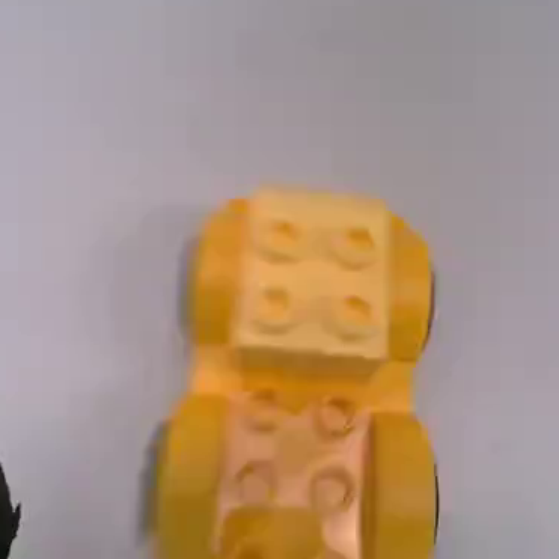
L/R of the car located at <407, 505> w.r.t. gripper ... right
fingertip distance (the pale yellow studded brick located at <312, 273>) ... 5 centimetres
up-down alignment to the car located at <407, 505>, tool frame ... down: 2 centimetres
